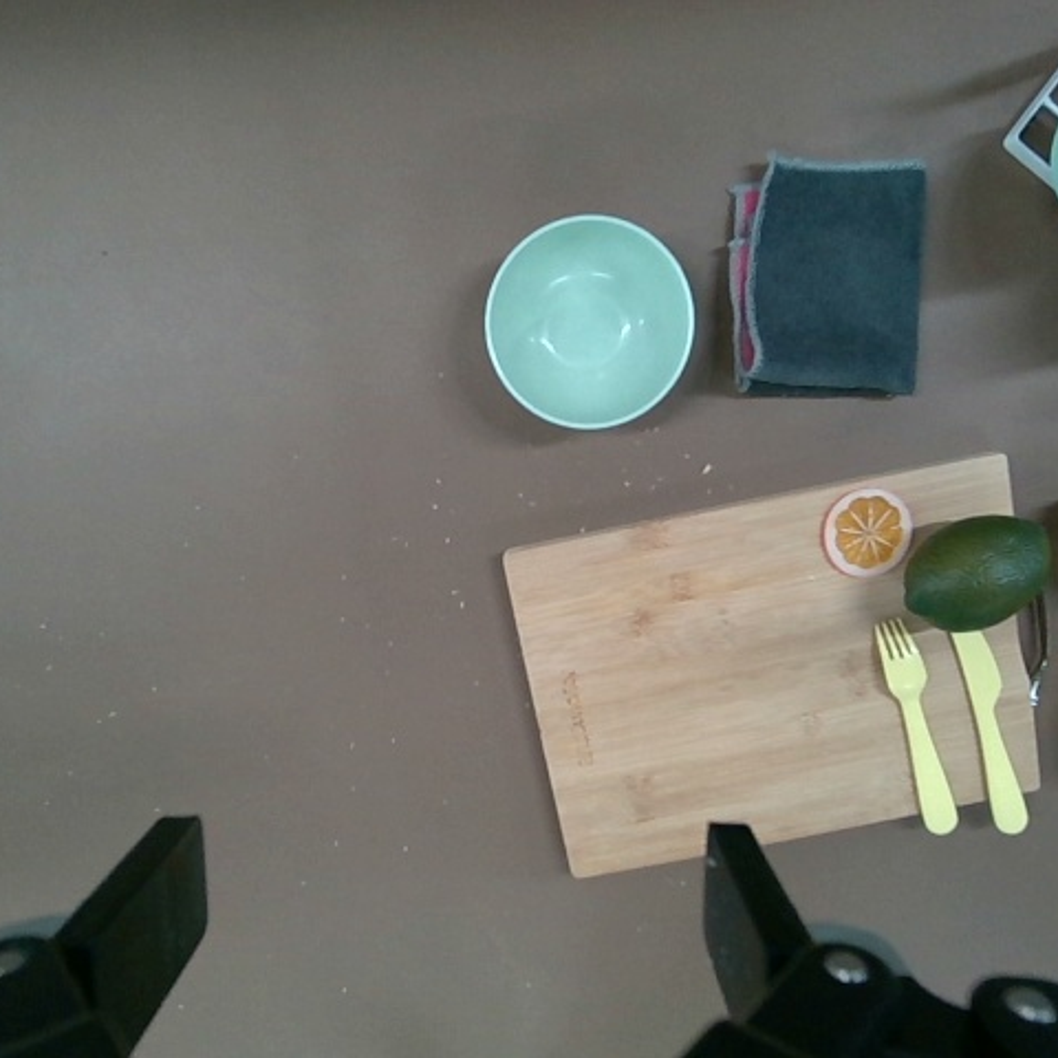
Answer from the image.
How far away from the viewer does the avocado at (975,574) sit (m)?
approx. 0.49 m

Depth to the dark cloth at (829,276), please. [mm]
approx. 516 mm

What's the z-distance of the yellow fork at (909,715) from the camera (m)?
approx. 0.56 m

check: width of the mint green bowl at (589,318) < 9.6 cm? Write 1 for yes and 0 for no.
0

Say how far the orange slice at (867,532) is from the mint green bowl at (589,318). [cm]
approx. 22 cm

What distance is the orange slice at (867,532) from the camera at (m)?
approx. 0.54 m

